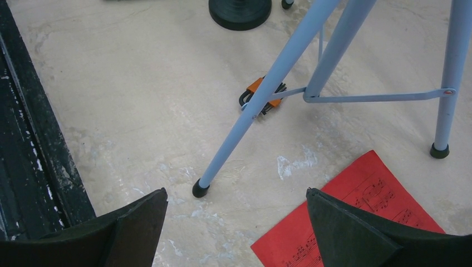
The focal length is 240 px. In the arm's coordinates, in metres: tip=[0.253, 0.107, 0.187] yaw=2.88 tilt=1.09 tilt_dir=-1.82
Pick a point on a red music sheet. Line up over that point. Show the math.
Red music sheet: at (366, 186)
Spot straight below the gripper: (239, 212)
Error right in the image ≈ 0.170 m
Error up in the image ≈ 0.032 m
Image right, in the arm's axes = (cos(yaw), sin(yaw)) = (cos(2.88), sin(2.88)) = (-0.966, 0.259)
Image up, in the arm's axes = (-sin(yaw), cos(yaw)) = (-0.259, -0.966)
Move = error right × image right + error up × image up = 0.170 × (-0.966, 0.259) + 0.032 × (-0.259, -0.966) = (-0.173, 0.013) m
Target = tip + move = (0.253, 0.107) + (-0.173, 0.013) = (0.080, 0.120) m
Length of the move = √((-0.173)² + 0.013²) = 0.173 m
Lined up before the move (within 0.02 m)? 0.173 ≥ 0.02, so no
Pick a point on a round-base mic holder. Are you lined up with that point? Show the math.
Round-base mic holder: at (240, 15)
Spot straight below the gripper: (239, 212)
Error right in the image ≈ 0.003 m
Error up in the image ≈ 0.311 m
Image right, in the arm's axes = (cos(yaw), sin(yaw)) = (cos(2.88), sin(2.88)) = (-0.966, 0.259)
Image up, in the arm's axes = (-sin(yaw), cos(yaw)) = (-0.259, -0.966)
Move = error right × image right + error up × image up = 0.003 × (-0.966, 0.259) + 0.311 × (-0.259, -0.966) = (-0.083, -0.300) m
Target = tip + move = (0.253, 0.107) + (-0.083, -0.300) = (0.170, -0.193) m
Length of the move = √((-0.083)² + (-0.300)²) = 0.311 m
Lined up (within 0.02 m)? 0.311 ≥ 0.02, so no
